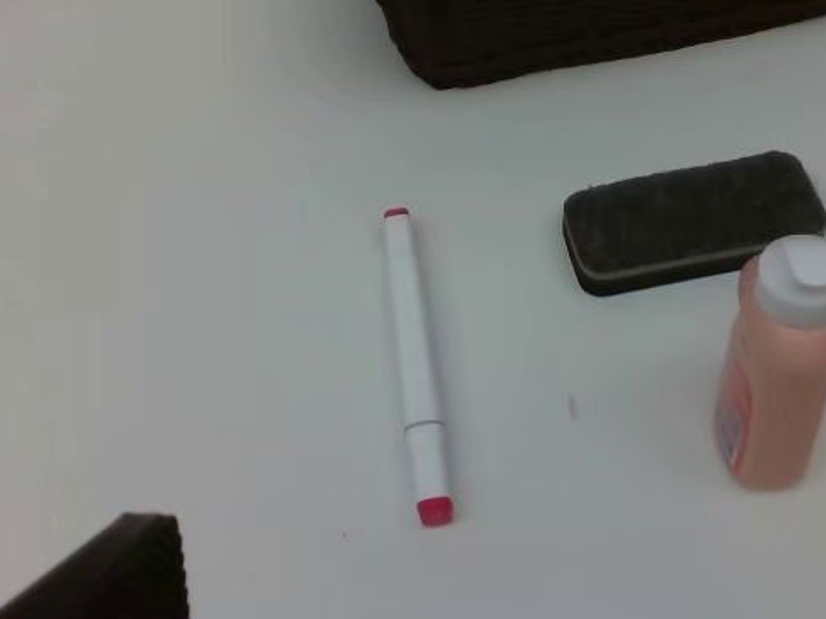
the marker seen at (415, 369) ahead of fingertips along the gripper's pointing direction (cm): 27
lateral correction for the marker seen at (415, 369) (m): 0.03 to the left
